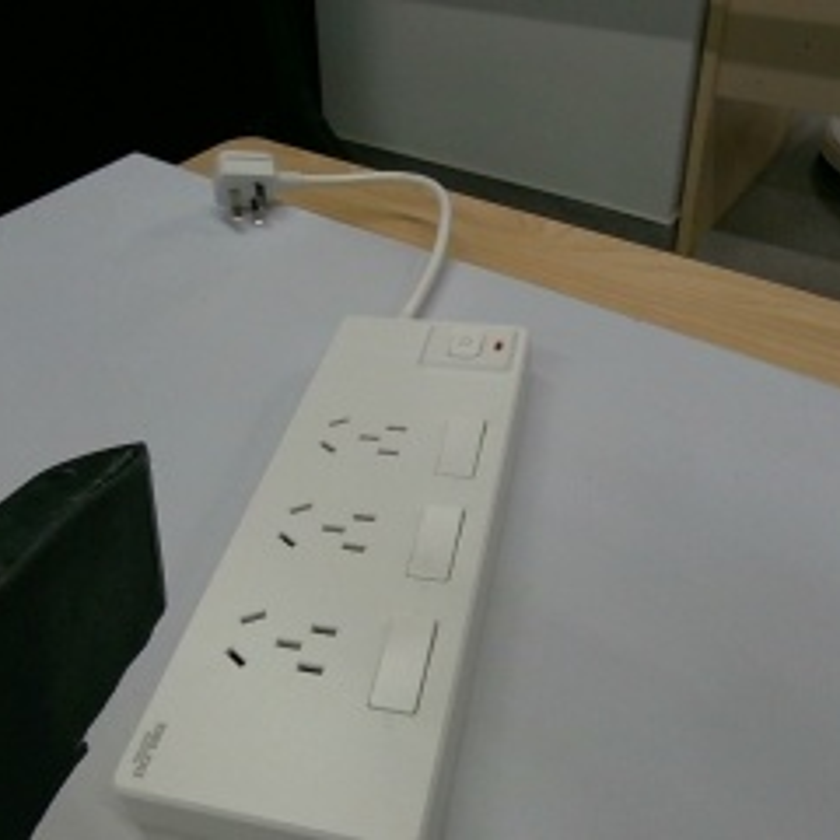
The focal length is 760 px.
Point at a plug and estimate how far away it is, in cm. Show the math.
Location: (246, 183)
Edge pixels: (239, 219), (251, 150)
Span in pixels = sqrt((251 - 239)^2 + (219 - 150)^2) = 70 px
Real span ≈ 4.3 cm
Depth = focal length * real span / span in pixels = 760 * 4.3 / 70 = 46.7 cm
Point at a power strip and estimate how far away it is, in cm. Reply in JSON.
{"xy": [292, 743], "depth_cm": 20.2}
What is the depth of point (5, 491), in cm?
31.5
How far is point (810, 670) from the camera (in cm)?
23.3
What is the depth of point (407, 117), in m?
1.681
